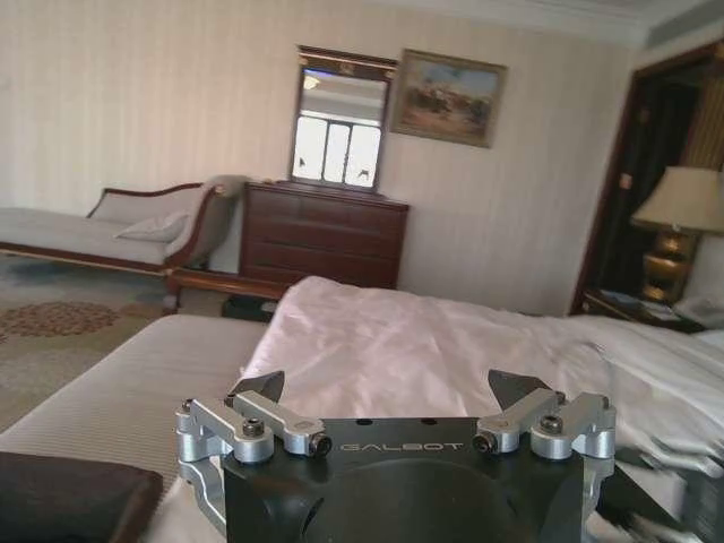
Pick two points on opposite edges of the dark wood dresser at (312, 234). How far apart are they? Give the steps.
Physical span ≈ 112.0 cm
Opposite edges: (242, 229), (402, 241)
Span in the image = √((402 - 242)² + (241 - 229)²) = 160 px
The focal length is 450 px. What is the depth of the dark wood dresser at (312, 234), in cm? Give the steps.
Depth = focal length · physical span / span in the image = 450 · 112.0 / 160 = 315.0 cm
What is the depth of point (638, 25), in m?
3.329
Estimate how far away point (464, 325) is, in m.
1.456
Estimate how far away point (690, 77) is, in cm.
296.6
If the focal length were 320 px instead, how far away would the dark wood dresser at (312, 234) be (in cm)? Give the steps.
Depth = focal length · physical span / span in the image = 320 · 112.0 / 160 = 224.0 cm
